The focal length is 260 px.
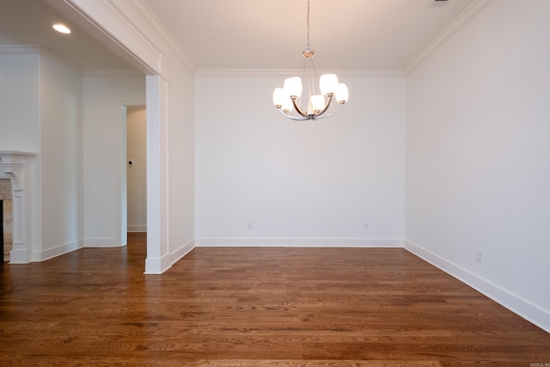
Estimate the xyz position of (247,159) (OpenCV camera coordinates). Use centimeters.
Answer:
(-48, -42, 446)

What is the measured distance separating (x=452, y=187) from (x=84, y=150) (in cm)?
557

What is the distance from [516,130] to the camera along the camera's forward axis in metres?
2.27

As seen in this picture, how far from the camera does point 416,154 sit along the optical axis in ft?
13.2

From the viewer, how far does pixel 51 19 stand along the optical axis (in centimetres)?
290

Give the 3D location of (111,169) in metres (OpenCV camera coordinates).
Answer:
(-2.79, -0.23, 4.41)

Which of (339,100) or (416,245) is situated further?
(416,245)

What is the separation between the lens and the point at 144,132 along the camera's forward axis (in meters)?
5.81

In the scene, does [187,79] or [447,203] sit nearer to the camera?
[447,203]

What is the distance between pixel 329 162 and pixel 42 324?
3.96 metres

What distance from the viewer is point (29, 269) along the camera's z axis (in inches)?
130

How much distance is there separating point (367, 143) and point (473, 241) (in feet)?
7.15

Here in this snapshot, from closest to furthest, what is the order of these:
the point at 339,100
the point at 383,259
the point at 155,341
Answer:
the point at 155,341, the point at 339,100, the point at 383,259

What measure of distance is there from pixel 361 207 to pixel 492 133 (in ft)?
7.28

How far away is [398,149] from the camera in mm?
4434

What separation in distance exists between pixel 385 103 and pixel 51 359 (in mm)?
4994

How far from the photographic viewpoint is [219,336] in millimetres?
1903

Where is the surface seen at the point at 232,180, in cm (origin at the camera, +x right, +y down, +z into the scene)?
(-74, -4, 447)

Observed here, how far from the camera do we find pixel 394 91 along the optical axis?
4418mm

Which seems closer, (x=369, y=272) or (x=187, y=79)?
(x=369, y=272)

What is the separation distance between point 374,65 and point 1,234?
603cm

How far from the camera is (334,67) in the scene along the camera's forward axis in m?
4.24

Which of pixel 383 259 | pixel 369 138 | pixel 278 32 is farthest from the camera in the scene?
pixel 369 138
